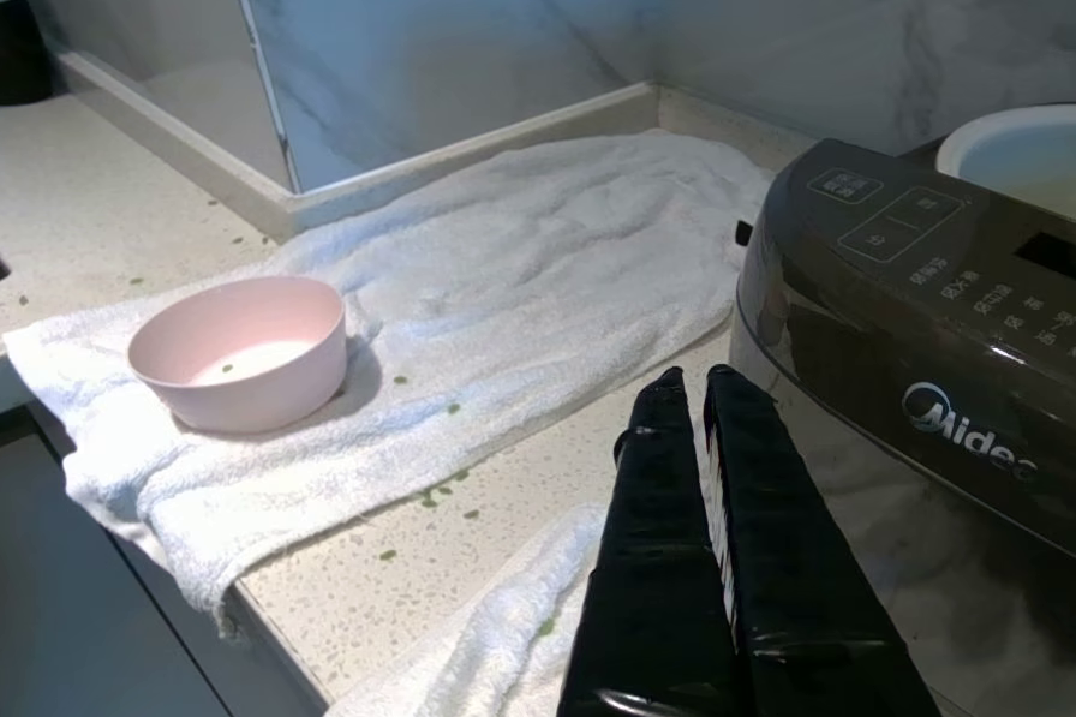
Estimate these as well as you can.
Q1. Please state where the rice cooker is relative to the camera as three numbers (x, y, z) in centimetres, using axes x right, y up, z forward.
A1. [11.8, 2.9, 20.7]

